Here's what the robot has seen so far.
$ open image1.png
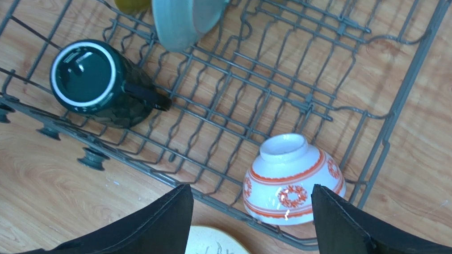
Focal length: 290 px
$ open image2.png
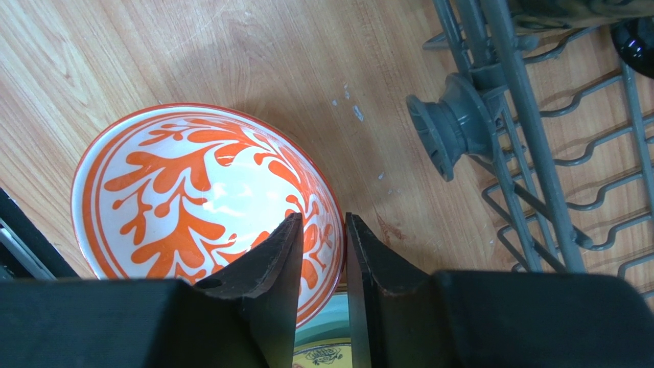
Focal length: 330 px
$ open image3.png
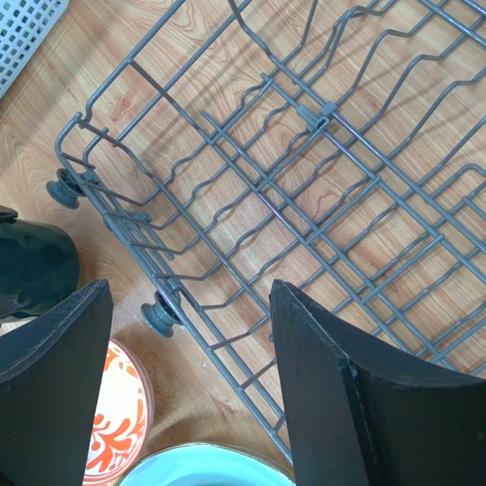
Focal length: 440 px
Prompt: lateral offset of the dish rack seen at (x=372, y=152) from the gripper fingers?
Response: Right by 13.7 centimetres

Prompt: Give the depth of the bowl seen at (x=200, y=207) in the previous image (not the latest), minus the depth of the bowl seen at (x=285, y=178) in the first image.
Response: -10.0 centimetres

